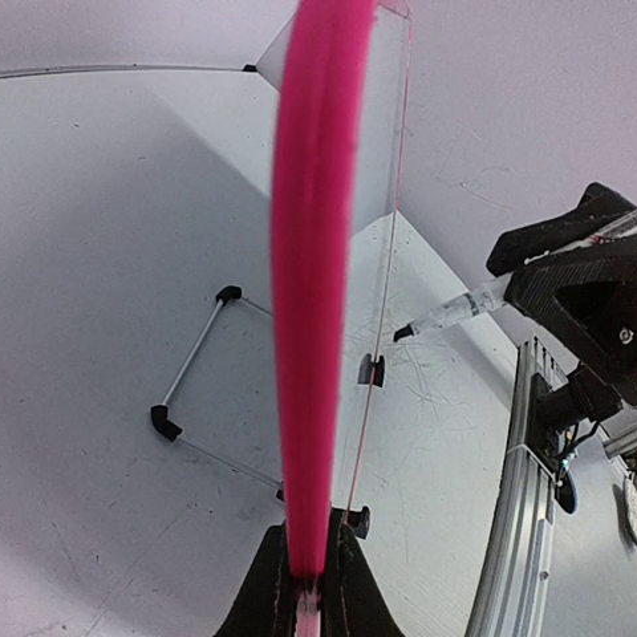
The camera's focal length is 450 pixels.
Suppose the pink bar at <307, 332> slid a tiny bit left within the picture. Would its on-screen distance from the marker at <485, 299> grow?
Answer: yes
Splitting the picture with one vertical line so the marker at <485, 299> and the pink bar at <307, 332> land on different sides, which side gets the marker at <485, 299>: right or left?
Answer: right
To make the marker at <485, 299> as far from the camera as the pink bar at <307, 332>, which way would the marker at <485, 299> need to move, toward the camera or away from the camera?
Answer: toward the camera
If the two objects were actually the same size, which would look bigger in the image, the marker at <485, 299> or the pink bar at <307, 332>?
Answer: the pink bar
